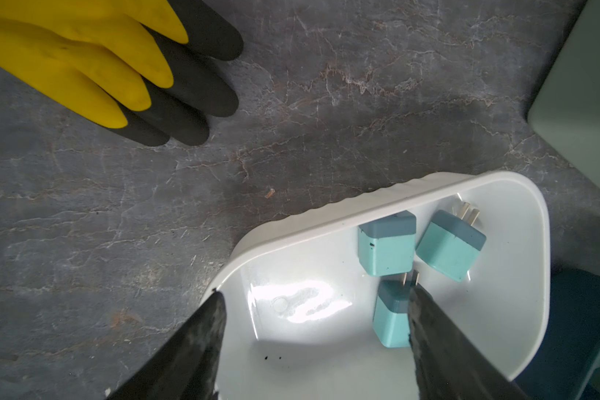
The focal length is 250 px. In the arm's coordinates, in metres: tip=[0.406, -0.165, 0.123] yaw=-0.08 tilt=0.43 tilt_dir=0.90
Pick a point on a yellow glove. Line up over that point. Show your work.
Yellow glove: at (50, 18)
Spot straight below the gripper: (281, 228)
Gap right in the picture ≈ -0.124 m
Gap up in the picture ≈ 0.125 m
Picture right, in the arm's axes = (cos(yaw), sin(yaw)) = (cos(-0.08), sin(-0.08)) = (0.997, -0.080)
Picture up, in the arm's axes = (-sin(yaw), cos(yaw)) = (0.080, 0.997)
Move = gap right × picture right + gap up × picture up = -0.124 × (0.997, -0.080) + 0.125 × (0.080, 0.997) = (-0.114, 0.135) m
Target = tip + move = (0.406, -0.165) + (-0.114, 0.135) = (0.292, -0.030) m
Distance to move = √((-0.114)² + 0.135²) = 0.177 m
Lined up before the move (within 0.02 m)? 0.177 ≥ 0.02, so no
